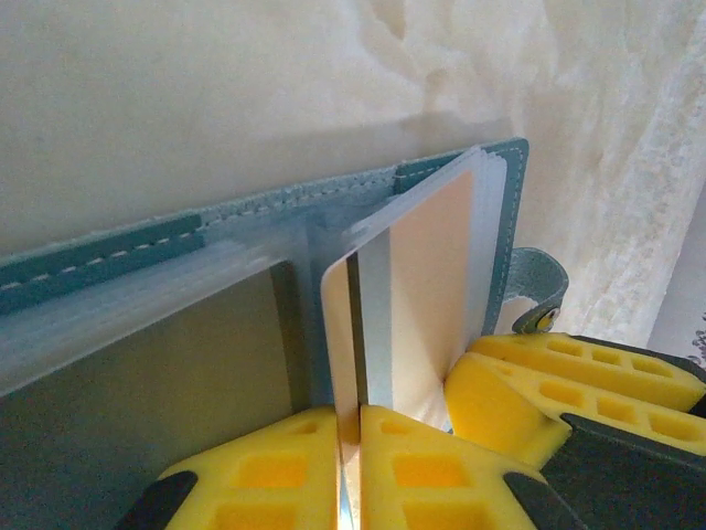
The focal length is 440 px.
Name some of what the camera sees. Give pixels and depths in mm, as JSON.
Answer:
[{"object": "tan credit card", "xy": [429, 289], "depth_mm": 105}]

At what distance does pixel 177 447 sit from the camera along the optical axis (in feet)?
0.225

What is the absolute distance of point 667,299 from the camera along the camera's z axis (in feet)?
1.809

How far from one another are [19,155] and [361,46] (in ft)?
0.195

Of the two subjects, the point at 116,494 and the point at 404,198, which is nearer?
the point at 116,494

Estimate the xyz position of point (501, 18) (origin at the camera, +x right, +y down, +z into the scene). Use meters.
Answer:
(0.040, -0.065, 0.111)

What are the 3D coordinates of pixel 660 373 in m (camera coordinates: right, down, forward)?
(0.092, 0.031, 0.125)

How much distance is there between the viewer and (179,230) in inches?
2.53

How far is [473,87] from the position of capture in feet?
0.366

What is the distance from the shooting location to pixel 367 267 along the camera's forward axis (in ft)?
0.273

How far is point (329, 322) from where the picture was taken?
7.8 centimetres

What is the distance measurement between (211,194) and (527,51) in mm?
106

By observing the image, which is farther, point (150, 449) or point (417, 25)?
point (417, 25)

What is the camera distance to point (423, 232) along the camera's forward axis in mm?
95

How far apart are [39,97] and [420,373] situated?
0.316 feet

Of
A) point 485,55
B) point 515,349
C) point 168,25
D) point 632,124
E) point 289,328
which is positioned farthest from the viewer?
point 632,124

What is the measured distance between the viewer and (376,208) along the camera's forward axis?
0.288 feet
